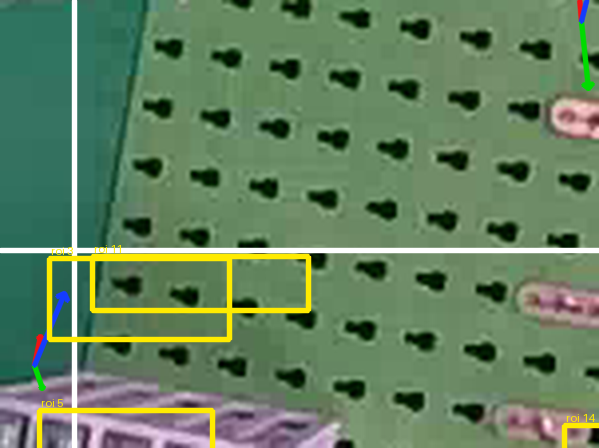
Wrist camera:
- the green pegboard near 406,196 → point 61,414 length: 302 millimetres
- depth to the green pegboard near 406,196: 704 millimetres
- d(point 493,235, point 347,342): 152 millimetres
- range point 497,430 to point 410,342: 104 millimetres
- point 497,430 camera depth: 671 millimetres
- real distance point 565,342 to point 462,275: 100 millimetres
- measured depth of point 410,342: 716 millimetres
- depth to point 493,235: 711 millimetres
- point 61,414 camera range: 599 millimetres
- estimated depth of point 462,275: 687 millimetres
